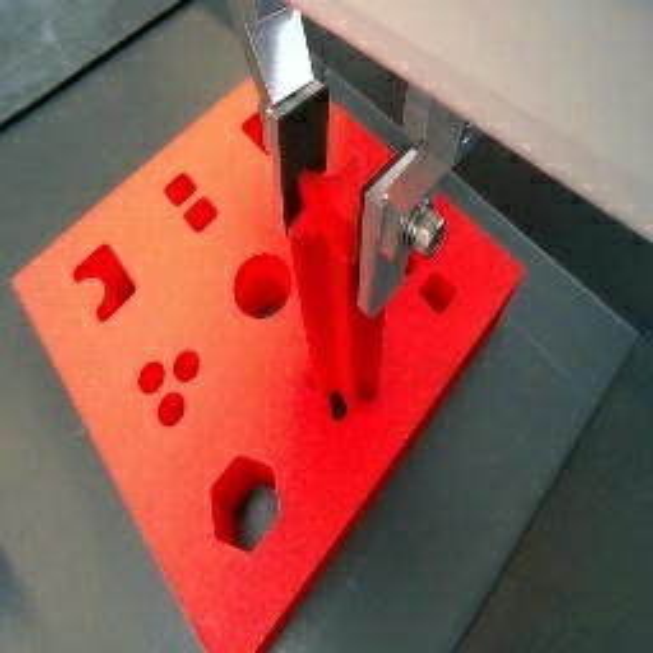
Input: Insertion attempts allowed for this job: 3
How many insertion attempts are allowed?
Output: 3 attempts
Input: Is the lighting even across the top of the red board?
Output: No, one side looks brighter and more orange.
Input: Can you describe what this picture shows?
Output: A metal two-fingered gripper holds a red fluted peg at a red board with variously shaped holes, on a dark grey surface.
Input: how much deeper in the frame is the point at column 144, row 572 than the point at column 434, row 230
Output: Approximately 128 mm.
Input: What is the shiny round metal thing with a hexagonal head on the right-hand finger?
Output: It is a bolt fastened to the gripper finger.
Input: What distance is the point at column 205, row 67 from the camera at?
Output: I'd estimate 399 mm.
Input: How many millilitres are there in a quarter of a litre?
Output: 250 millilitres
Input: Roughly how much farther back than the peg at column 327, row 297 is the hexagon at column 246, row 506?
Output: Roughly 85 mm farther from the camera.
